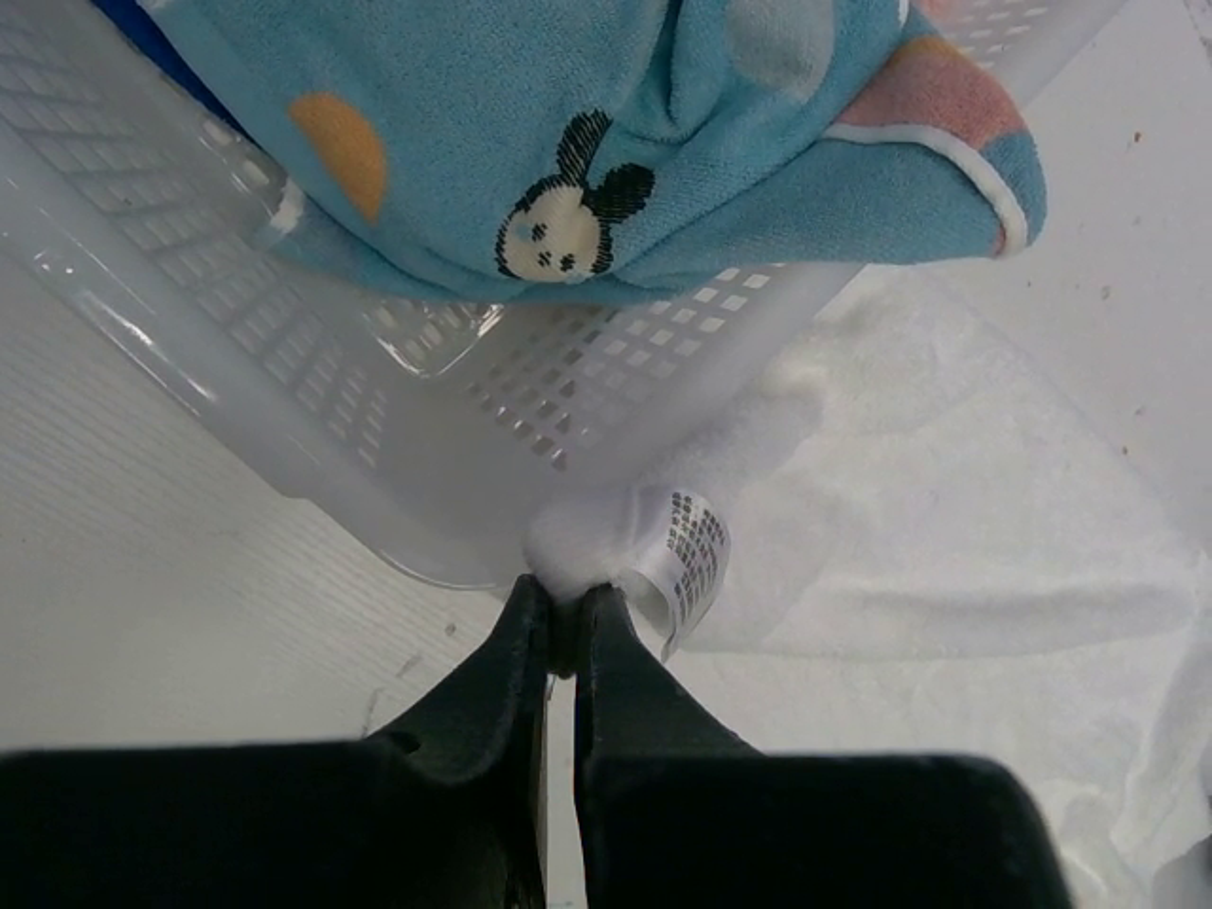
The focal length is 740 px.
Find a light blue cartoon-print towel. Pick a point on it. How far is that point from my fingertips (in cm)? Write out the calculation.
Where the fingertips would meet: at (577, 582), depth ≈ 14.8 cm
Light blue cartoon-print towel: at (612, 152), depth ≈ 23.4 cm
Ahead = object depth - fingertip depth = 23.4 - 14.8 = 8.6 cm
Right of the fingertips ≈ 0.6 cm
Down from the fingertips ≈ -12.2 cm
Total distance = √(ahead² + right² + down²) = √(8.6² + 0.6² + (-12.2)²) = 14.9 cm
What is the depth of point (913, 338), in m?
0.38
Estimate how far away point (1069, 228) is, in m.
0.41
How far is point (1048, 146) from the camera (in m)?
0.39
